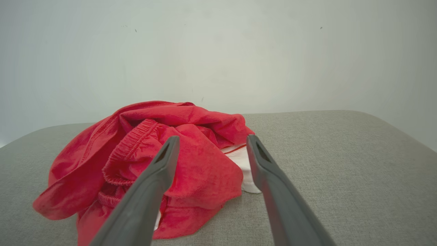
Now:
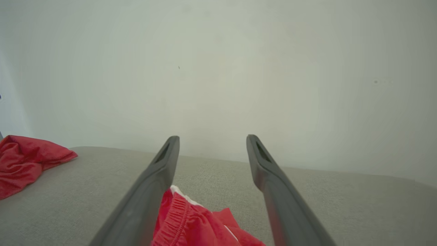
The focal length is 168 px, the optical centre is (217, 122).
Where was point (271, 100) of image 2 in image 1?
[230, 56]
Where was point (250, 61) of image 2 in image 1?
[205, 18]
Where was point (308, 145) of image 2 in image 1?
[267, 94]
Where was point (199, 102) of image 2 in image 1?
[163, 67]
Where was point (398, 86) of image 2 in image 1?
[338, 30]
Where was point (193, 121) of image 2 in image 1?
[160, 86]
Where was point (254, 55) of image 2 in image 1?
[209, 12]
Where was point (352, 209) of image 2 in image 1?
[296, 131]
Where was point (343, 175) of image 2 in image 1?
[294, 112]
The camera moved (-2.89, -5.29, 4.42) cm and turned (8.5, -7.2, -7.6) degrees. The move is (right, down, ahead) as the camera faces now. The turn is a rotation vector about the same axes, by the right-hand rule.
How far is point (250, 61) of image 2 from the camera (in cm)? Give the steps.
In image 1: (205, 18)
Lens distortion: small
Without the rotation = (205, 18) rotated by (-8.5, 7.2, 7.6) degrees = (238, 50)
Parallax in x = 238 - 250 = -12 px
Pixels from centre = 238 - 217 = 21 px
Depth = (focal length * move right - pixels from centre * move ahead) / parallax = (168 * (-2.89) - 21 * 4.42) / (-12) = (-485.52 - 92.82) / (-12) = -578.34 / (-12) = 48.2 cm
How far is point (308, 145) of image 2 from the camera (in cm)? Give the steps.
In image 1: (267, 94)
Lens distortion: small
Without the rotation = (267, 94) rotated by (-8.5, 7.2, 7.6) degrees = (292, 127)
Parallax in y = 127 - 145 = -18 px
Pixels from centre = 127 - 122 = 5 px
Depth = (focal length * move down - pixels from centre * move ahead) / parallax = (168 * (-5.29) - 5 * 4.42) / (-18) = (-888.72 - 22.1) / (-18) = -910.82 / (-18) = 50.6 cm
